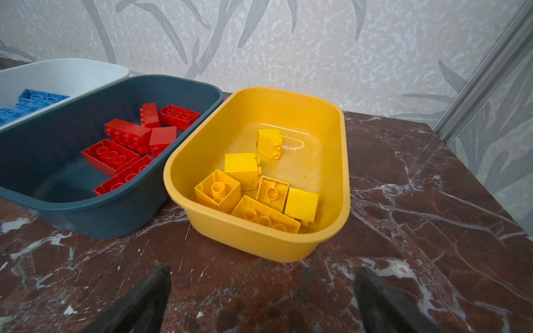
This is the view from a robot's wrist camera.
The forward distance from the fingertips along the approach axis to the small yellow lego at pixel <269, 136> is 191 millimeters.
Along its own axes, the gripper should go toward the small yellow lego at pixel <269, 136> by 11 millimeters right and 6 millimeters up.
In the pointing direction, the distance still to close between the jaws and the yellow brick at pixel <217, 191> is 97 millimeters.
The gap from the gripper tips to the yellow tub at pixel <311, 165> is around 206 millimeters.
Seen from the wrist camera, the yellow brick at pixel <217, 191> is offset from the fingertips by 45 millimeters left.
